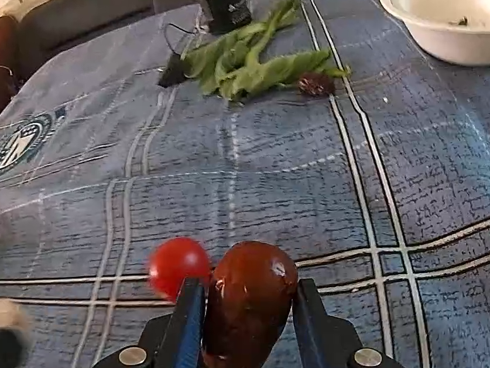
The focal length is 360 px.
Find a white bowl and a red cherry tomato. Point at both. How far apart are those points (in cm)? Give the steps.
White bowl: at (470, 10), depth ≈ 25.3 cm
Red cherry tomato: at (177, 259), depth ≈ 16.2 cm
Difference in the image plane ≈ 31.3 cm
Depth difference = 25.3 − 16.2 = 9.1 cm
Straight-line distance = √(difference in the image plane² + depth difference²) = √(31.3² + 9.1²) = 32.6 cm
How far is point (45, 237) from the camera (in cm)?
24.1
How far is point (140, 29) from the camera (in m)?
0.551
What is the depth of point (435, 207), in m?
0.158
